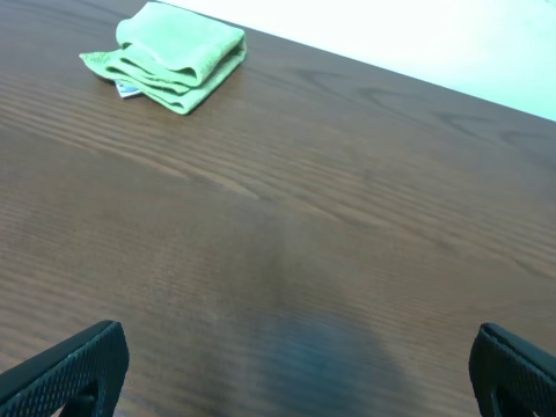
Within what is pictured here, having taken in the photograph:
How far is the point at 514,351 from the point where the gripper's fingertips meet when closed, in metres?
0.050

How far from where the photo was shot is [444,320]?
0.271 meters

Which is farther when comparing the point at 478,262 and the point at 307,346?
the point at 478,262

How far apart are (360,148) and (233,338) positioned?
0.829 feet

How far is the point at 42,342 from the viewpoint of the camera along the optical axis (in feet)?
0.687

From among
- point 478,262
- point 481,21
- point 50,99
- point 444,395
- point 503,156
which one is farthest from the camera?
point 481,21

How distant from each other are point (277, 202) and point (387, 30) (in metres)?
0.380

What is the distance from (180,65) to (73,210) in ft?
0.614

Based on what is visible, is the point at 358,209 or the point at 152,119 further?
the point at 152,119

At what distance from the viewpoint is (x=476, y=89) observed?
57.7 centimetres

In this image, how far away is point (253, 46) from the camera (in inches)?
20.48

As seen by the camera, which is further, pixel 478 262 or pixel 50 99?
pixel 50 99

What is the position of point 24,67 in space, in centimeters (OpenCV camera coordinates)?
(-24.8, -13.8, 37.8)

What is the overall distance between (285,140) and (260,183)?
7.4 centimetres

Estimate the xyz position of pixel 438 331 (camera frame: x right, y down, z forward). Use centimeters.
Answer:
(11.5, 8.9, 26.3)

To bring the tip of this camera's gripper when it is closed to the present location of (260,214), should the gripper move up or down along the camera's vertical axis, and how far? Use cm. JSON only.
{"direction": "up", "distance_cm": 2.9}

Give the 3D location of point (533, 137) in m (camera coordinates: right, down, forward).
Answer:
(0.363, -0.101, 0.514)

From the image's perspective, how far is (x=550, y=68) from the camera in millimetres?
538

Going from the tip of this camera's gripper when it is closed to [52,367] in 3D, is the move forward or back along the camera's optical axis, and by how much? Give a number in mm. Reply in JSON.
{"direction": "back", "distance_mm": 24}

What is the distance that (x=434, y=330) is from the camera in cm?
26.3

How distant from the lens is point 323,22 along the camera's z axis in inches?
21.96

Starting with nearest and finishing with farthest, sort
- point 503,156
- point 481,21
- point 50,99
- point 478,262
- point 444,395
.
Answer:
point 444,395
point 478,262
point 50,99
point 503,156
point 481,21

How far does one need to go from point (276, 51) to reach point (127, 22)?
0.195m

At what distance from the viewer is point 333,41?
0.572 metres

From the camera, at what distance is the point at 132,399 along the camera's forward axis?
0.199 m

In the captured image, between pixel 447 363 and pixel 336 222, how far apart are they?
133mm

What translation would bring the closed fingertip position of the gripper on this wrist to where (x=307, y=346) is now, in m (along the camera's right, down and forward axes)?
(0.015, 0.053, 0.142)
